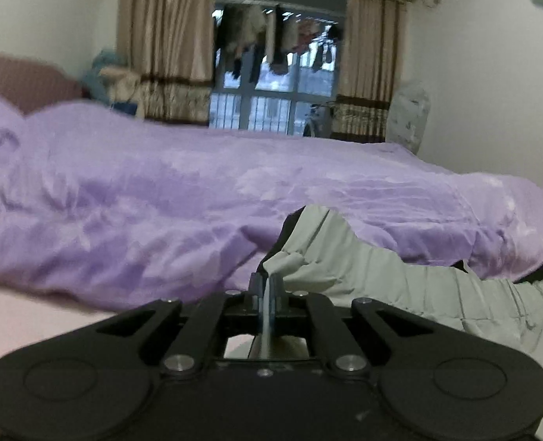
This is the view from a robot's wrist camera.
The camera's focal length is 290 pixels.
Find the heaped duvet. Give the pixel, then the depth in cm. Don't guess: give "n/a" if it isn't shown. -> (181, 196), 47.5 cm
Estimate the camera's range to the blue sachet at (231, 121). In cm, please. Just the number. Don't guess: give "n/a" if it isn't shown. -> n/a
